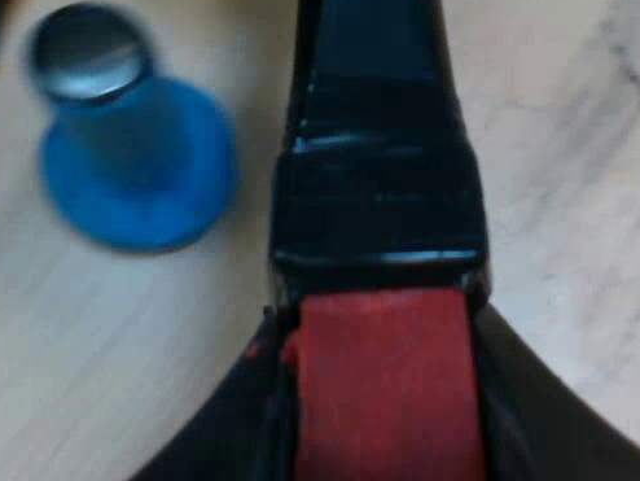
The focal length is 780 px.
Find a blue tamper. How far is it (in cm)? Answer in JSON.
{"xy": [139, 164], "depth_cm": 18.2}
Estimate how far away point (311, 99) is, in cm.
10.2
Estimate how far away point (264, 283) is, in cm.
21.3
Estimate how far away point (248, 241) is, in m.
0.22
